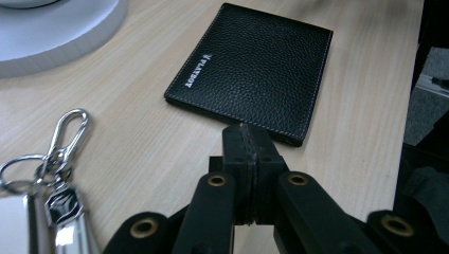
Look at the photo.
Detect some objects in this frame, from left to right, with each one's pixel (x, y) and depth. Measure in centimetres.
1. white round base: [37, 39], 17.9 cm
2. silver metal keychain: [45, 215], 11.8 cm
3. black leather wallet: [265, 70], 17.5 cm

